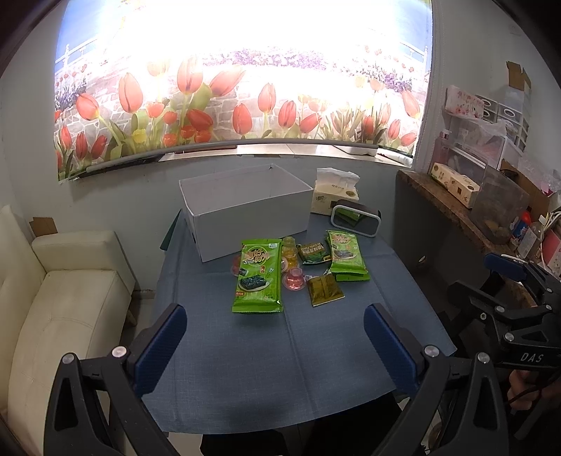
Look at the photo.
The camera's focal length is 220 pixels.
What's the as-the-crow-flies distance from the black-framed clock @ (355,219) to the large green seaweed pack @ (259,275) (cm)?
32.5

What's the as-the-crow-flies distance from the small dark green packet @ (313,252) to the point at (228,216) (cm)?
20.1

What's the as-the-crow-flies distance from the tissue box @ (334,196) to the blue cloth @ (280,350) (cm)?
44.2

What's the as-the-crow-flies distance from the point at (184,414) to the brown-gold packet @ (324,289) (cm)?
32.9

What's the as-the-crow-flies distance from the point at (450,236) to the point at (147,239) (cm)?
177.2

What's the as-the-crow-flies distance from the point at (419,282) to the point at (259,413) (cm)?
144.5

